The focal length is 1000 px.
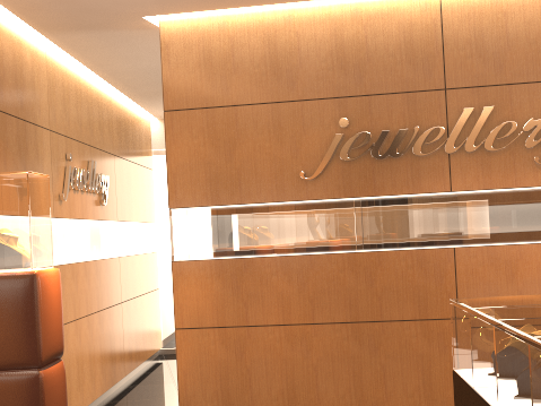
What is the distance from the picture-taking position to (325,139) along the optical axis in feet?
24.4

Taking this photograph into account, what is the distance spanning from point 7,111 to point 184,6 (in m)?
1.51

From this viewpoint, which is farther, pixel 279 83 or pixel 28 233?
pixel 279 83

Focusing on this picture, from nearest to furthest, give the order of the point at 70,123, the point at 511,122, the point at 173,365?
the point at 511,122, the point at 70,123, the point at 173,365

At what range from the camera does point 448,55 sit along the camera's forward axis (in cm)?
724

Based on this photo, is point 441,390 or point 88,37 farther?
point 88,37

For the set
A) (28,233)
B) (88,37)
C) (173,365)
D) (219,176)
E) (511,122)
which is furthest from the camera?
(173,365)

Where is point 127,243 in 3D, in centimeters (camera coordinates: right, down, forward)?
(-169, 48, 1190)

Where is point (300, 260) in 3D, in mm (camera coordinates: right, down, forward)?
(229, 430, 7457)

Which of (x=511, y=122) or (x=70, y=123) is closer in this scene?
(x=511, y=122)

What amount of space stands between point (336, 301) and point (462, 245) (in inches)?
40.0

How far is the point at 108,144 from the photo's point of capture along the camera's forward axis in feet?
36.5

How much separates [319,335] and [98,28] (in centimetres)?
298

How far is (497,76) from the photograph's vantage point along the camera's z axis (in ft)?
23.5

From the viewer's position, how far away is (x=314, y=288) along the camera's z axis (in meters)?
7.43

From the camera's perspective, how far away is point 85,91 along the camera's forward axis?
10085 mm

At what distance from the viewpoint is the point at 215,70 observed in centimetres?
763

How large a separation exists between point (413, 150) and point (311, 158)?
0.77 metres

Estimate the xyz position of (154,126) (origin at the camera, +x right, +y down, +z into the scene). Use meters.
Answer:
(-1.63, -1.08, 14.18)

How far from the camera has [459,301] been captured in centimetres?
508

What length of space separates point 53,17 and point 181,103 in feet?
3.70

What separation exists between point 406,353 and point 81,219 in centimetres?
377

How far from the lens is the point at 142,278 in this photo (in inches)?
505
